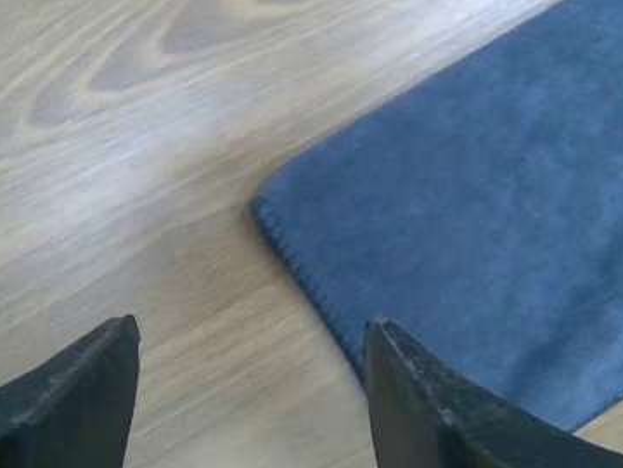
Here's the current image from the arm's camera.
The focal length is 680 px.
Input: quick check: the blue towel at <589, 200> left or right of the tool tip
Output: right
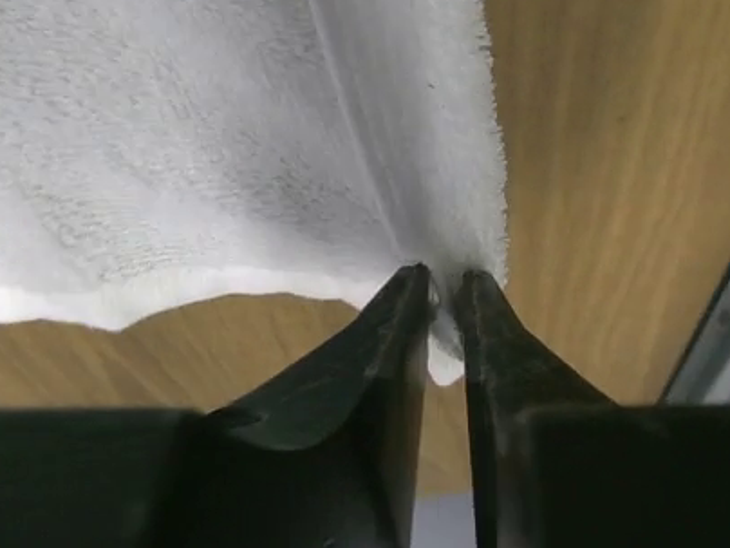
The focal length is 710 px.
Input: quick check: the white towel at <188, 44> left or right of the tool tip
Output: left
